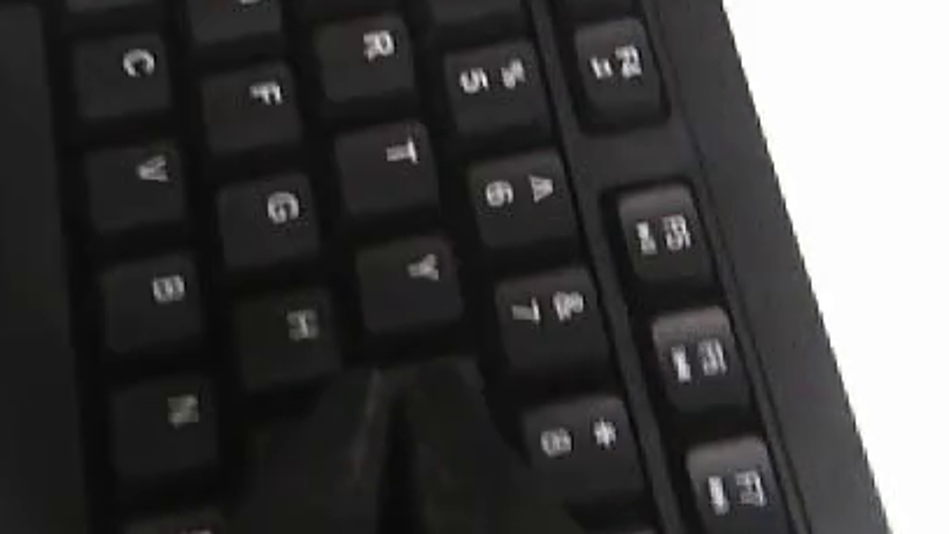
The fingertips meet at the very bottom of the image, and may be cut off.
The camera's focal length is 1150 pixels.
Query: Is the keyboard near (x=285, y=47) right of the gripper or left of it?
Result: Left, that's it.
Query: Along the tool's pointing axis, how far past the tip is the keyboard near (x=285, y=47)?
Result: Still 0.079 m.
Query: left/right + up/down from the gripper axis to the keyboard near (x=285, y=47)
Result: Go 0.016 m to the left and 0.031 m up.
